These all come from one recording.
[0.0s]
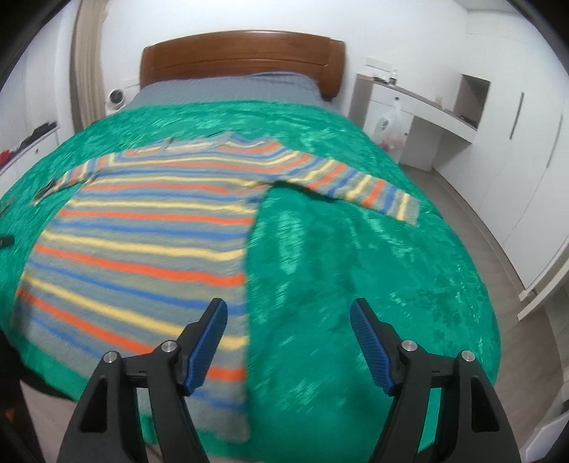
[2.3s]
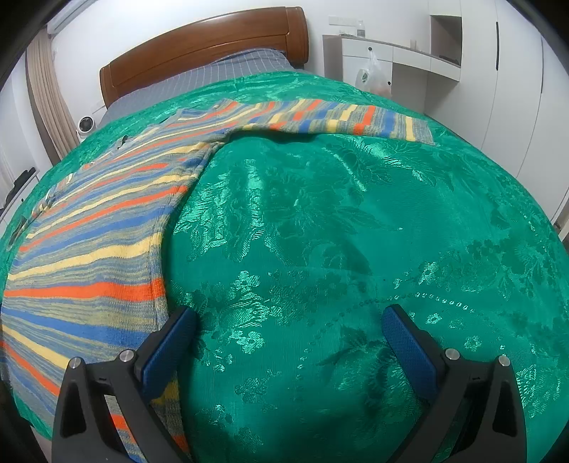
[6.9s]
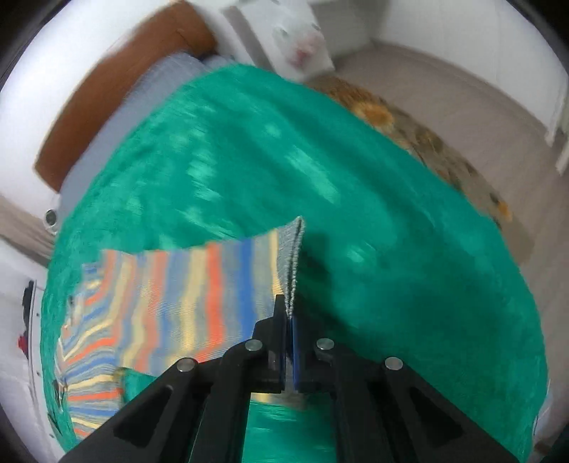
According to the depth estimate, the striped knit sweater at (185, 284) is 0.17 meters from the camera.
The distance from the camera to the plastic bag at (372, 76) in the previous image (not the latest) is 1.12 meters.
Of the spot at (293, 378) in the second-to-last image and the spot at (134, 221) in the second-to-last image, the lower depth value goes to the spot at (293, 378) in the second-to-last image.
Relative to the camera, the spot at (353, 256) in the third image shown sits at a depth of 0.13 meters.
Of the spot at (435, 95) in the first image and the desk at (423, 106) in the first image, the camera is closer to the desk at (423, 106) in the first image.
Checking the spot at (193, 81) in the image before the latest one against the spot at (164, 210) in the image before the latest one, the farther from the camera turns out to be the spot at (193, 81) in the image before the latest one.
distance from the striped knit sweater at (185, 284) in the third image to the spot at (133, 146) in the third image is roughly 0.59 meters
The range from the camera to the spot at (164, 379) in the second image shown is 0.06 meters.
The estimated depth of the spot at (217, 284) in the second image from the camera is 0.11 meters.
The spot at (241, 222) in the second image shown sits 0.13 meters from the camera.
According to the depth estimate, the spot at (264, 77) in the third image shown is 0.41 meters from the camera.
